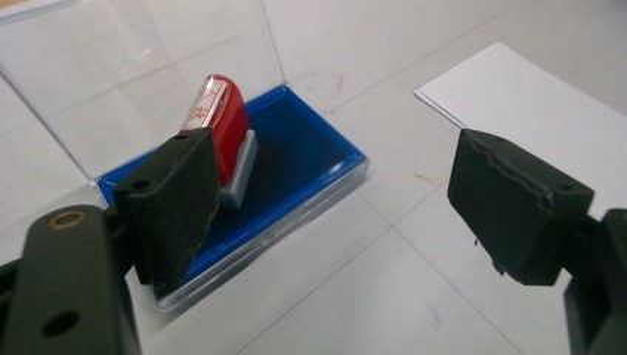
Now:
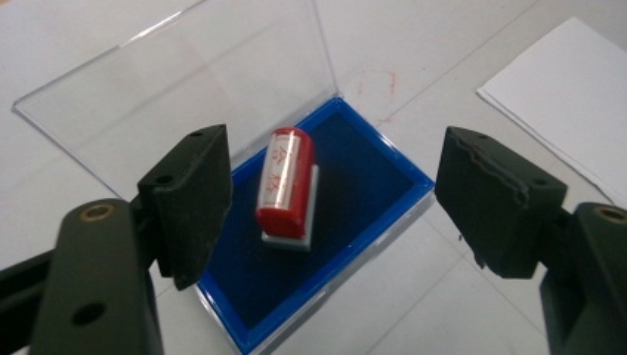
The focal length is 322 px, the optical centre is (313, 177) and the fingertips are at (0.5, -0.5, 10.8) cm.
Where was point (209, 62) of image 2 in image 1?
[176, 61]
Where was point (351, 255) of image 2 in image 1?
[279, 212]
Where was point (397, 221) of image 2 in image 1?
[327, 187]
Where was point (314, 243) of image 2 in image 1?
[245, 201]
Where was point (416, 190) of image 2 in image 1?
[348, 161]
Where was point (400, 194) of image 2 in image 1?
[333, 165]
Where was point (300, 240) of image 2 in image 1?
[226, 189]
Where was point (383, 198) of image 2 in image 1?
[317, 167]
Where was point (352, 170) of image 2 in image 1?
[291, 144]
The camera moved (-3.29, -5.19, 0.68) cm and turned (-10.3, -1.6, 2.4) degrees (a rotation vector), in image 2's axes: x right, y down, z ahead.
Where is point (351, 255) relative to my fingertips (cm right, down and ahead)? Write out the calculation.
In image 1: (279, 212)
Lens distortion: small
Without the rotation = (279, 212) rotated by (10.3, 1.6, -2.4) degrees = (288, 155)
Disparity in y = 155 - 255 = -100 px
Pixels from centre = 155 - 177 = -22 px
Depth = (focal length · move down - pixels from centre · move ahead) / disparity = (322 · (-5.19) - (-22) · 0.68) / (-100) = (-1671.18 - (-14.96)) / (-100) = -1656.22 / (-100) = 16.6 cm
Right of the camera = (x - centre x) · depth / focal length = (351 - 313) · 16.6 / 322 = 2.0 cm
Down from the camera = (y - centre y) · depth / focal length = (255 - 177) · 16.6 / 322 = 4.0 cm
Offset = (right, down, depth) - fingertips = (2.0, 4.0, 16.6) - (0.5, -0.5, 10.8) = (1.5, 4.5, 5.8) cm
Would the fingertips close on that exact spot? no
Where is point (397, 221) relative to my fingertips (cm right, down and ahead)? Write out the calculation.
In image 1: (327, 187)
Lens distortion: small
Without the rotation = (327, 187) rotated by (10.3, 1.6, -2.4) degrees = (335, 128)
Disparity in y = 128 - 221 = -93 px
Pixels from centre = 128 - 177 = -49 px
Depth = (focal length · move down - pixels from centre · move ahead) / disparity = (322 · (-5.19) - (-49) · 0.68) / (-93) = (-1671.18 - (-33.32)) / (-93) = -1637.86 / (-93) = 17.6 cm
Right of the camera = (x - centre x) · depth / focal length = (397 - 313) · 17.6 / 322 = 4.6 cm
Down from the camera = (y - centre y) · depth / focal length = (221 - 177) · 17.6 / 322 = 2.4 cm
Offset = (right, down, depth) - fingertips = (4.6, 2.4, 17.6) - (0.5, -0.5, 10.8) = (4.1, 2.9, 6.8) cm
Would the fingertips close on that exact spot? no
